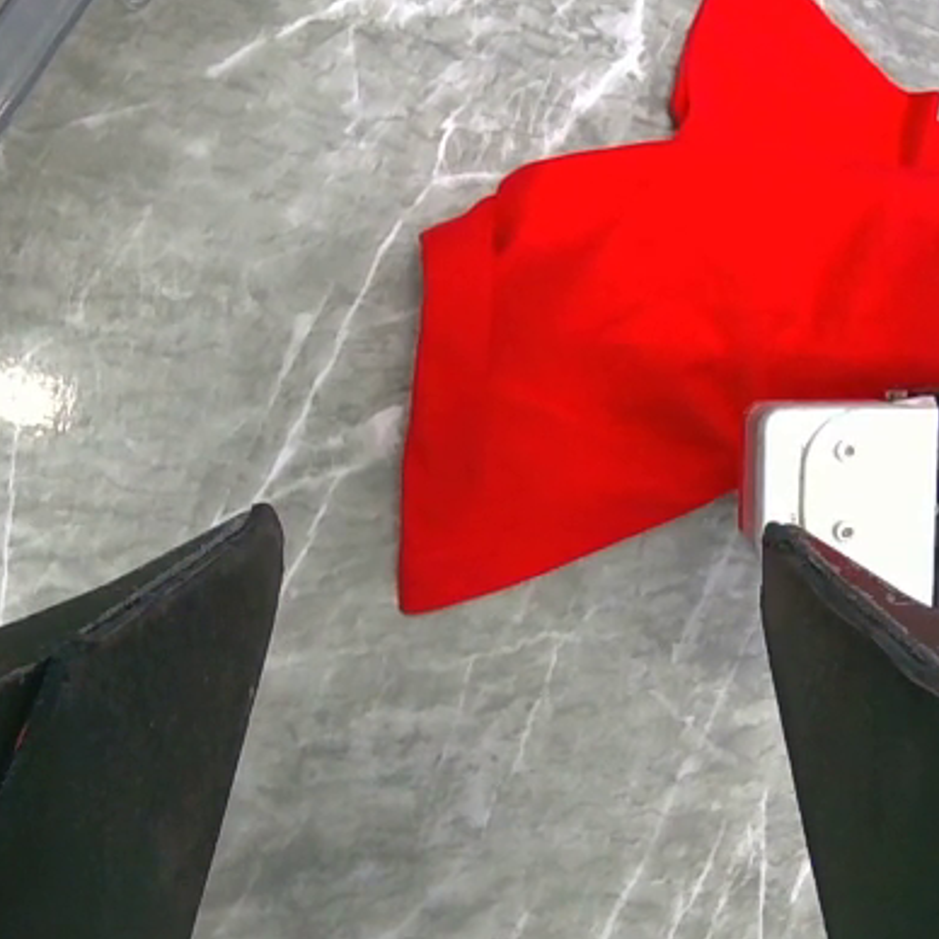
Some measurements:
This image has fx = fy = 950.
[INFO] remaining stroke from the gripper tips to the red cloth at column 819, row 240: 261 mm
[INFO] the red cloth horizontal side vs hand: right
